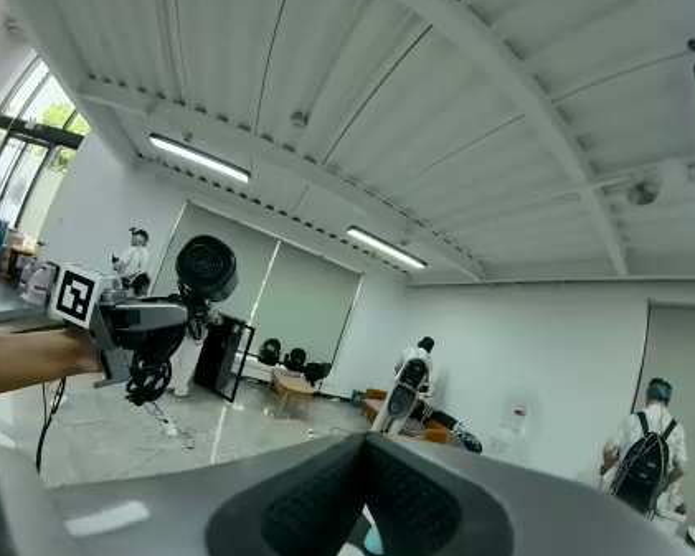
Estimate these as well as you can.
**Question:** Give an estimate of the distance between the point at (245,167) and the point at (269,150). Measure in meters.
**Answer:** 0.90 meters

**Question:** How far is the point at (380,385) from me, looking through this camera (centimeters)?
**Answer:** 553 centimeters

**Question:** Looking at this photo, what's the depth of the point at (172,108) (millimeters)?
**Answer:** 2269 millimeters

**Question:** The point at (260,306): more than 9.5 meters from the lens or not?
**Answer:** No

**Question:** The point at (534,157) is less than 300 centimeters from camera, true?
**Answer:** Yes

